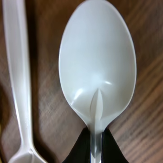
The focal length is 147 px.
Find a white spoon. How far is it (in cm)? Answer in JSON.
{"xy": [97, 63], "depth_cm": 7.8}
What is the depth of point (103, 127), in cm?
9.1
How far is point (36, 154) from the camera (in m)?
0.104
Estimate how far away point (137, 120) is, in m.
0.090
